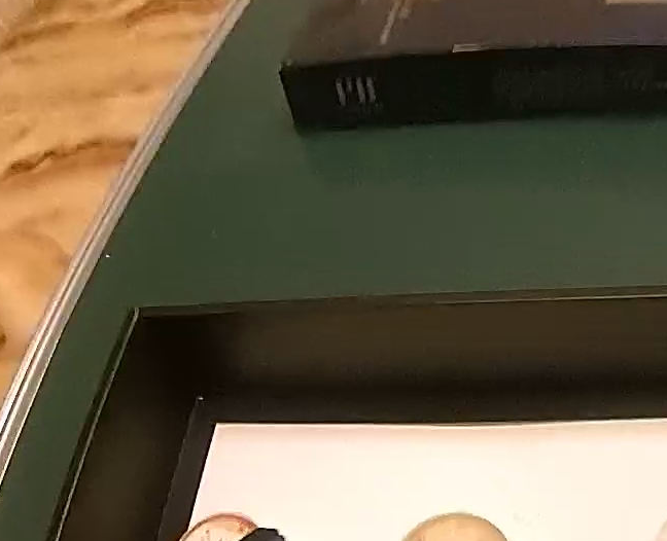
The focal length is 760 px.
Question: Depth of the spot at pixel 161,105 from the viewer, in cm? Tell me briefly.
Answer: Its depth is about 57 cm.

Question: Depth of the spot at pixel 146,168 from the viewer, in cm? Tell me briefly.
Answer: Its depth is about 49 cm.

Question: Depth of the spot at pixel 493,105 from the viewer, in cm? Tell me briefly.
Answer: Its depth is about 42 cm.

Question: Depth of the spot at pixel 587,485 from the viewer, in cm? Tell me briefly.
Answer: Its depth is about 26 cm.

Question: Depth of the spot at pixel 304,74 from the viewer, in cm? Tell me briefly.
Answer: Its depth is about 43 cm.

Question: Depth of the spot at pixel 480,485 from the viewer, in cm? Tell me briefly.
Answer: Its depth is about 27 cm.

